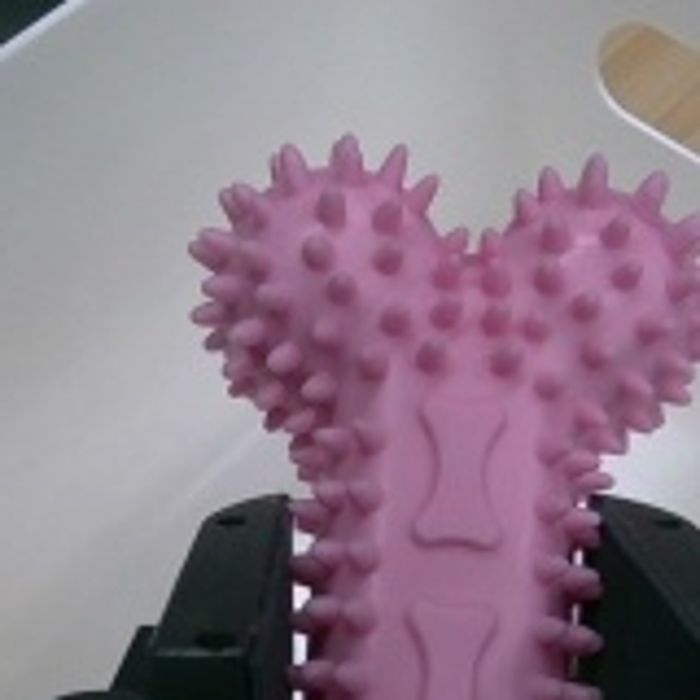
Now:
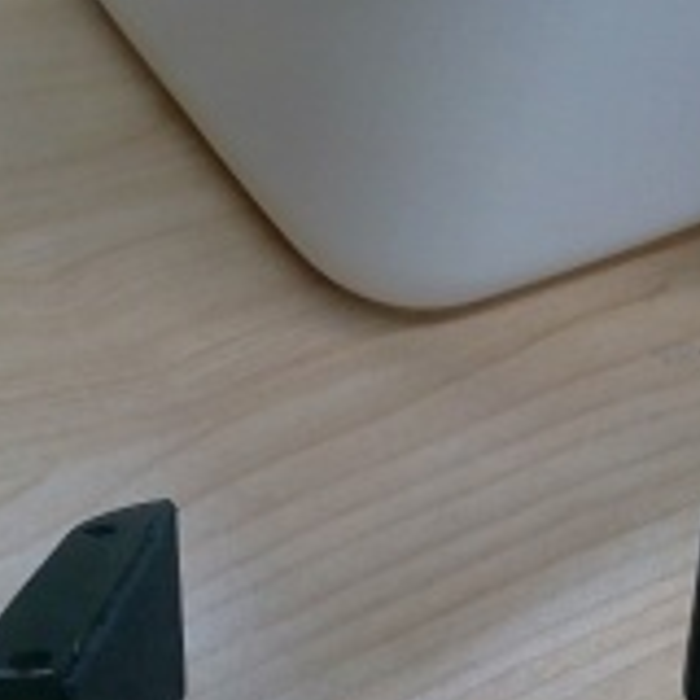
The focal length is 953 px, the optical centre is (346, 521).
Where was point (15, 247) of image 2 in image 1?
out of view
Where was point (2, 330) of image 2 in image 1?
out of view
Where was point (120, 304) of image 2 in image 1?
out of view
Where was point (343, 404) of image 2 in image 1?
out of view
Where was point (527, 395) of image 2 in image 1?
out of view
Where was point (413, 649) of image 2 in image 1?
out of view
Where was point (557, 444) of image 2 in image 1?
out of view
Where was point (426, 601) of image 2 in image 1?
out of view
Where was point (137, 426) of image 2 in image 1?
out of view
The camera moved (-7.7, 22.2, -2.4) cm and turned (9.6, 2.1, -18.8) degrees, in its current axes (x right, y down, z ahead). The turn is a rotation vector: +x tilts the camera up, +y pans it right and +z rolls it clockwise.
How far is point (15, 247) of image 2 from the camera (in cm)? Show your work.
Match in image 1: out of view, so can't triangulate
Depth ≈ 20.1 cm
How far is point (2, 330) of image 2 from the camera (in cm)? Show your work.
Match in image 1: out of view, so can't triangulate
Depth ≈ 18.9 cm
